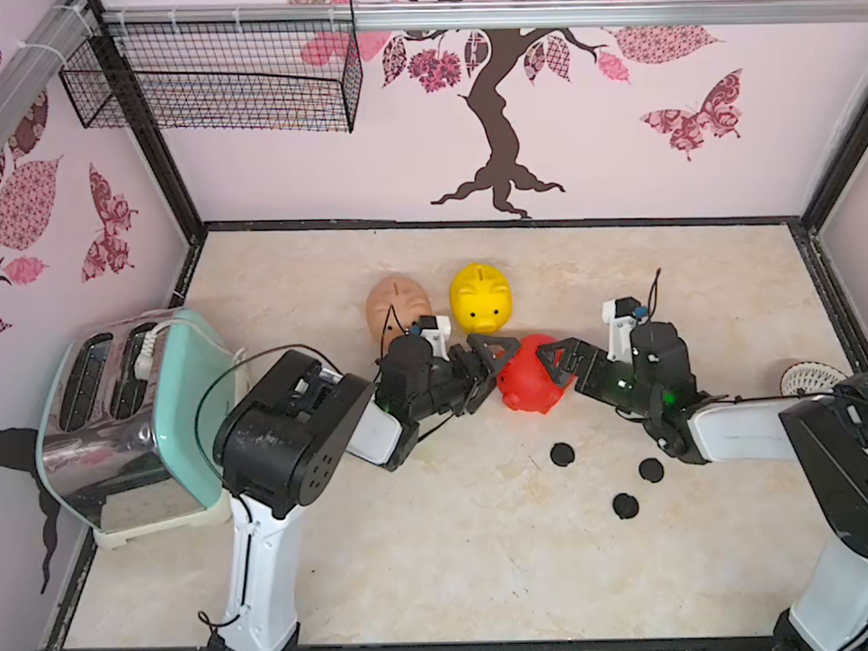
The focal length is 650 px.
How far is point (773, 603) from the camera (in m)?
0.813
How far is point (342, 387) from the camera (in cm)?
59.7
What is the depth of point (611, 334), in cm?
88.1
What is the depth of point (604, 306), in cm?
90.8
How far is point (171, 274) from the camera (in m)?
1.214
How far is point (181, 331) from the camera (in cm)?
85.4
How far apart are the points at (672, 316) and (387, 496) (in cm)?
54.8
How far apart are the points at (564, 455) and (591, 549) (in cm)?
13.3
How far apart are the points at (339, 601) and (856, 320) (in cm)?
97.0
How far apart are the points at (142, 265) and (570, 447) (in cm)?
75.6
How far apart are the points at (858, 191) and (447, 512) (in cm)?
90.7
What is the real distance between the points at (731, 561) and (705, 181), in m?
0.676
